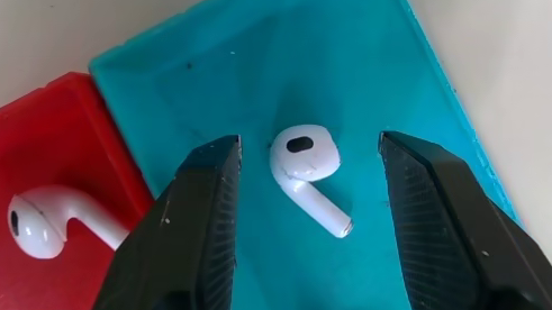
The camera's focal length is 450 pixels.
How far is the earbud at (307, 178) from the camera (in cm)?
12.5
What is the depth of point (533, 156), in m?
0.131
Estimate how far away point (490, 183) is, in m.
0.129
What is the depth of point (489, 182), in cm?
12.9
